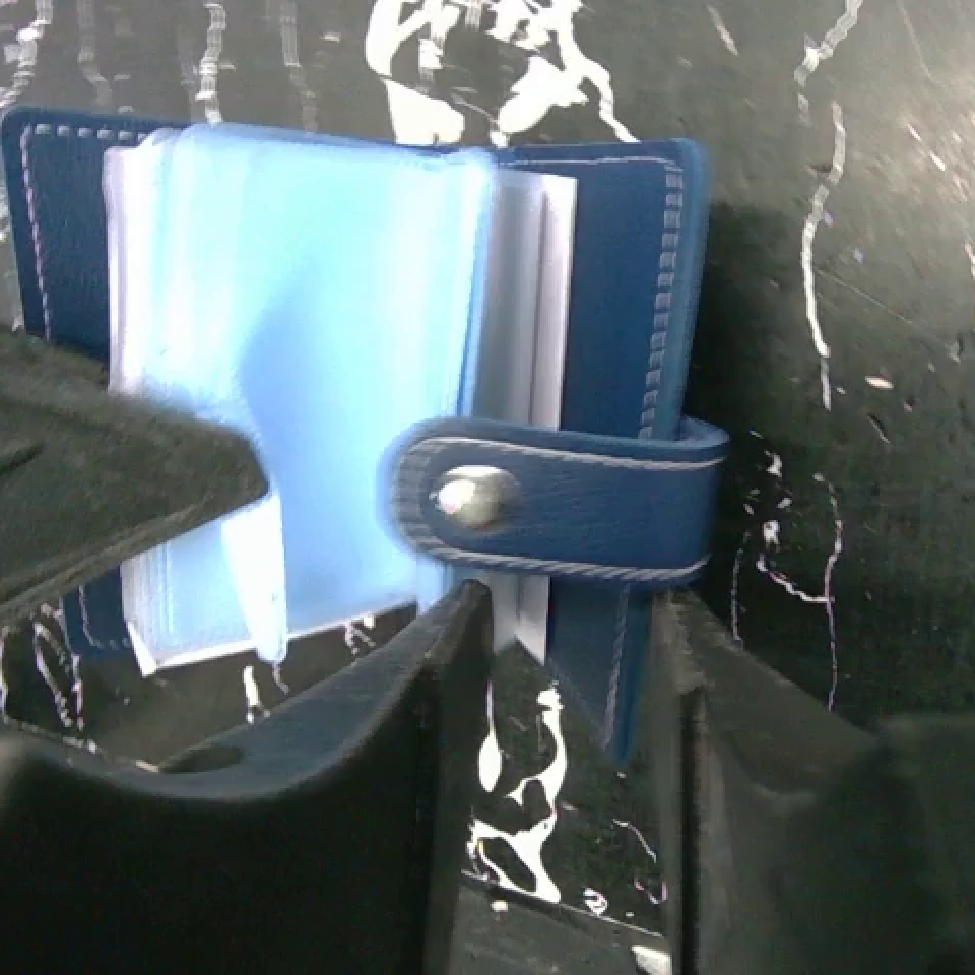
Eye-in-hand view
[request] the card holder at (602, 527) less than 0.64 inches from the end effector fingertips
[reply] Nope.
